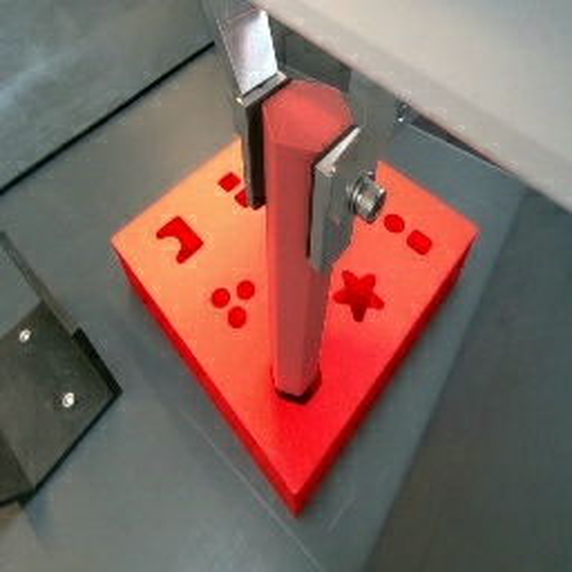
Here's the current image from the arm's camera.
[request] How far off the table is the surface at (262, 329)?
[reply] 2 inches
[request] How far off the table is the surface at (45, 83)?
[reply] 2 inches
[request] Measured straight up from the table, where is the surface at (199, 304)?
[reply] 2 inches
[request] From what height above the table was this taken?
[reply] 11 inches
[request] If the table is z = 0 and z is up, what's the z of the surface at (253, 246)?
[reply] 2 inches
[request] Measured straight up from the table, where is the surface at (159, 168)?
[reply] 0 inches
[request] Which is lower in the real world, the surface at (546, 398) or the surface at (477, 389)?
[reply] the surface at (477, 389)
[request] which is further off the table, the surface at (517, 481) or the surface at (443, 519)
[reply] the surface at (517, 481)
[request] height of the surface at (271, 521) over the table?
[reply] 0 inches
